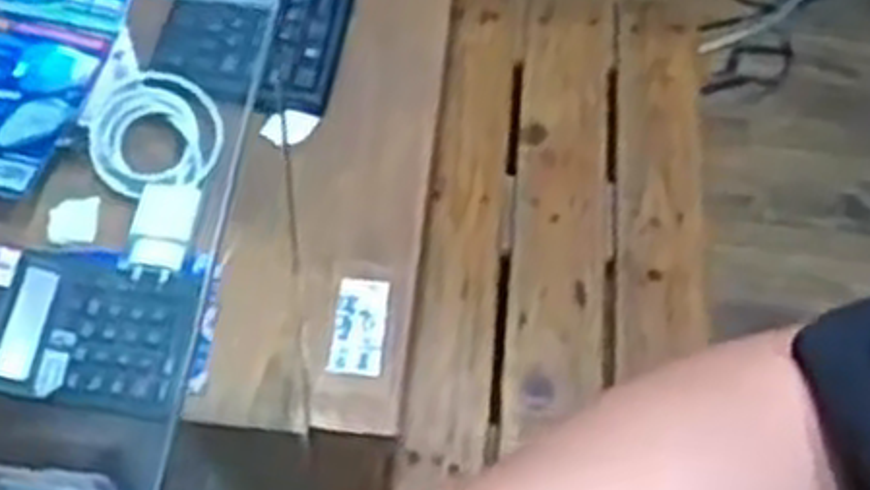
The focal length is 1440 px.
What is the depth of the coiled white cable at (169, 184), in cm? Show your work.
Endpoints: (160, 71), (161, 273)
Physical size ≈ 14.3 cm
Size in pixels = √((161 - 160)² + (273 - 71)²) = 202 px
Depth = focal length · physical size / size in pixels = 1440 · 14.3 / 202 = 101.9 cm
